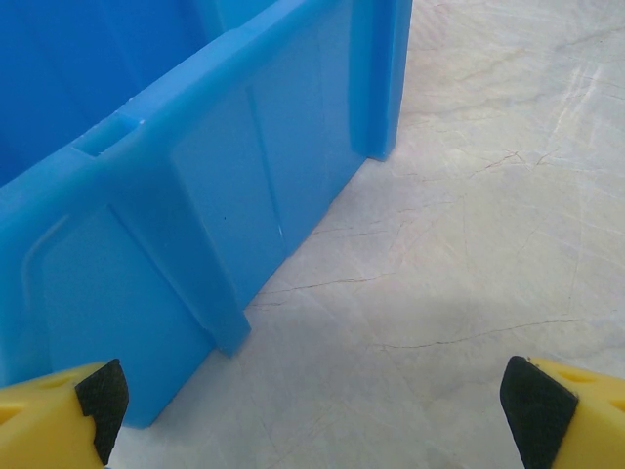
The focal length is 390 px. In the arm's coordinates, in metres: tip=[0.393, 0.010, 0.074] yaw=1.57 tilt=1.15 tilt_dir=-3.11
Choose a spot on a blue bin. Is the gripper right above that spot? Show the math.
Blue bin: pixel (144, 230)
Spot straight below the gripper: (327, 438)
Error right in the image ≈ -0.041 m
Error up in the image ≈ 0.030 m
Image right, in the arm's axes = (cos(yaw), sin(yaw)) = (cos(1.57), sin(1.57)) = (0.001, 1.000)
Image up, in the arm's axes = (-sin(yaw), cos(yaw)) = (-1.000, 0.001)
Move = error right × image right + error up × image up = -0.041 × (0.001, 1.000) + 0.030 × (-1.000, 0.001) = (-0.030, -0.041) m
Target = tip + move = (0.393, 0.010) + (-0.030, -0.041) = (0.363, -0.031) m
Distance to move = √((-0.030)² + (-0.041)²) = 0.051 m
Lined up (within 0.02 m)? 0.051 ≥ 0.02, so no
